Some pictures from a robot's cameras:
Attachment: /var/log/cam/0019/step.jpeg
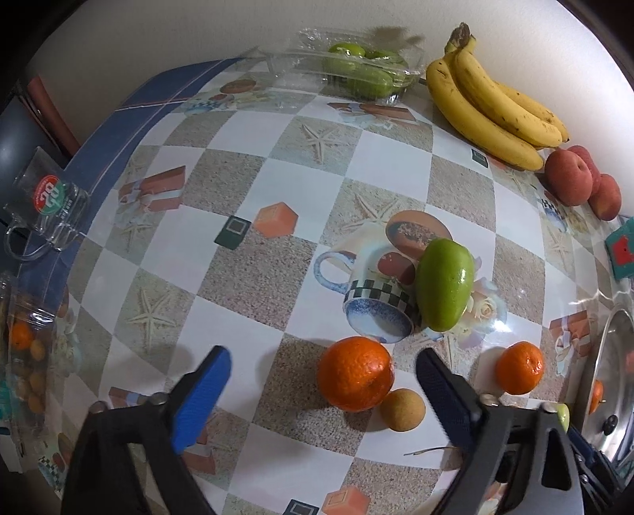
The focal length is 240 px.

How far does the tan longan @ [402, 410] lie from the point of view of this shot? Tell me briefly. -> About 11.0 centimeters.
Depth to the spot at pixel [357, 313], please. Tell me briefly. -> About 14.8 centimeters from the camera.
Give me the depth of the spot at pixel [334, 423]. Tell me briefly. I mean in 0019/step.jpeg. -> Close to 12.7 centimeters.
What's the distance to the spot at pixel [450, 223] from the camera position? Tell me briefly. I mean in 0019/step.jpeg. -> Roughly 16.5 centimeters.
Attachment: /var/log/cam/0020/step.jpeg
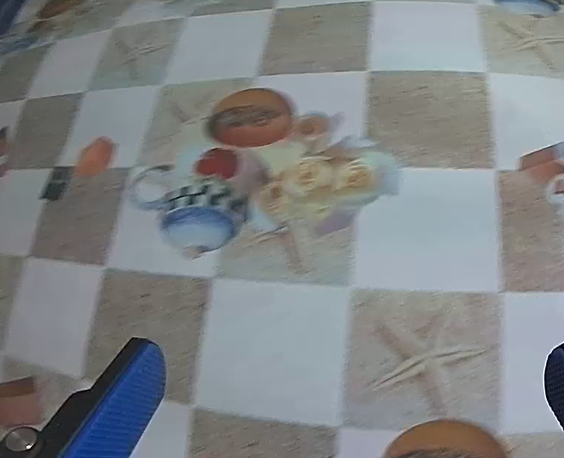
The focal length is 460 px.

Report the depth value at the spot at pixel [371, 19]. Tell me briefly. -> I'd estimate 26.1 centimeters.
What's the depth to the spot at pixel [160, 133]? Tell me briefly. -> Close to 26.8 centimeters.
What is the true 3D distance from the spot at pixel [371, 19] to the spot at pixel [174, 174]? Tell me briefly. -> Approximately 15.2 centimeters.
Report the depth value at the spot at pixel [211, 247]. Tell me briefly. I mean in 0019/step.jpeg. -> 16.1 centimeters from the camera.
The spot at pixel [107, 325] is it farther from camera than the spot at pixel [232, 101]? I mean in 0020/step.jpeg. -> no
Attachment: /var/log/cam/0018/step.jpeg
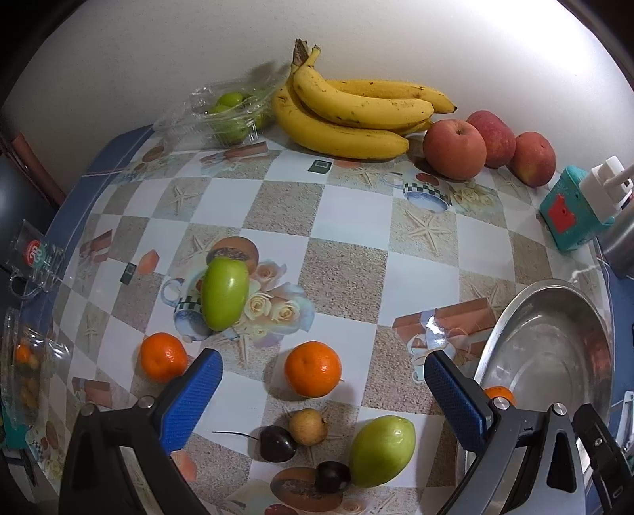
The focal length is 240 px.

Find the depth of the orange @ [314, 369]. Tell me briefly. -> That's 13.8 centimeters.
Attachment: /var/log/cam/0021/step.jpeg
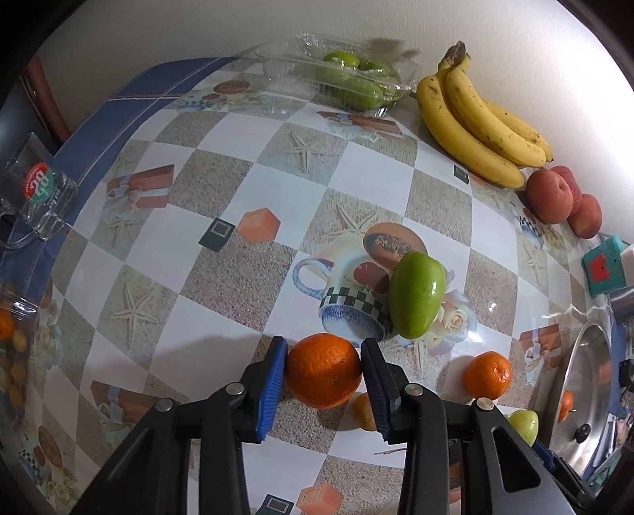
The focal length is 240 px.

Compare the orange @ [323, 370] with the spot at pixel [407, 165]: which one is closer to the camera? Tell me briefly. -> Closer: the orange @ [323, 370]
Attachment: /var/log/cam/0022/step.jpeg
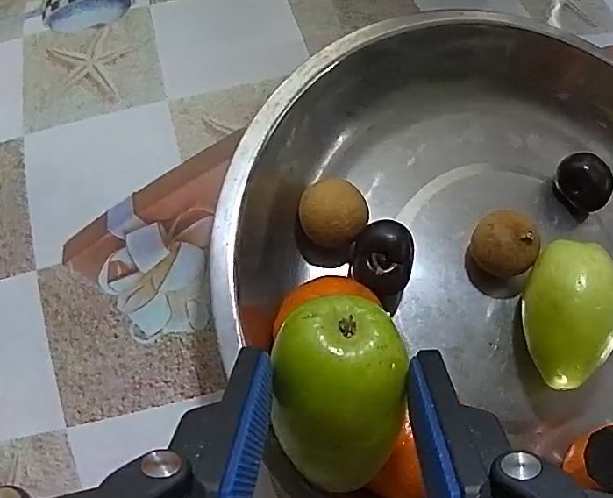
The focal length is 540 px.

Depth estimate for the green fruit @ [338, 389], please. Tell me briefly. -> Roughly 11.8 centimeters.
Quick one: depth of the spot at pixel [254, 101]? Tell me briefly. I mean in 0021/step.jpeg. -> Somewhere near 22.0 centimeters.
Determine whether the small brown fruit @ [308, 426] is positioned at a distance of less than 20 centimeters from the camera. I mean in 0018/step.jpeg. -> yes
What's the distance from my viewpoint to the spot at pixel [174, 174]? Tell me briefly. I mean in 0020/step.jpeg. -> Depth: 25.2 centimeters.
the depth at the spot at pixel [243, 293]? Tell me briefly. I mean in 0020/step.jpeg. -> 21.3 centimeters.
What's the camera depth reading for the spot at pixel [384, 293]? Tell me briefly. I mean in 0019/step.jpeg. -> Estimated at 15.2 centimeters.
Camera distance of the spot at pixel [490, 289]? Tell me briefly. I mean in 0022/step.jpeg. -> About 20.5 centimeters from the camera.
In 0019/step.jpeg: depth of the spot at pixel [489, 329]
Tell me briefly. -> Around 14.2 centimeters.
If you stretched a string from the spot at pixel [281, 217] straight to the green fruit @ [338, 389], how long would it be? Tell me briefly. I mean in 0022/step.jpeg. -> Somewhere around 8.7 centimeters.
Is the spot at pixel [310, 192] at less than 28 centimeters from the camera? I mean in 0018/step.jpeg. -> yes
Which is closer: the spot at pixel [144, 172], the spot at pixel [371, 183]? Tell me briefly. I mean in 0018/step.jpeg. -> The nearer one is the spot at pixel [371, 183].
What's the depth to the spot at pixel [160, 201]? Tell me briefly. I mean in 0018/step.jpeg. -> Roughly 24.3 centimeters from the viewpoint.
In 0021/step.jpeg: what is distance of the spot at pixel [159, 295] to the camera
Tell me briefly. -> Estimated at 14.8 centimeters.
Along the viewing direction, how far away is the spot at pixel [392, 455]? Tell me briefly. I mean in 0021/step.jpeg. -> Approximately 13.0 centimeters.
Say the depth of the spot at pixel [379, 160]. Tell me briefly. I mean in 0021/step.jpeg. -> Close to 20.2 centimeters.
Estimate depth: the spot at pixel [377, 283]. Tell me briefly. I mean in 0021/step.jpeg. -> The spot at pixel [377, 283] sits about 16.8 centimeters away.
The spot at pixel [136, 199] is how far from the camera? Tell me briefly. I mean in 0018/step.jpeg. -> Roughly 24.9 centimeters from the viewpoint.
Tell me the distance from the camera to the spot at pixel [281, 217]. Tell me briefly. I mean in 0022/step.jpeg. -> It's roughly 19.2 centimeters from the lens.
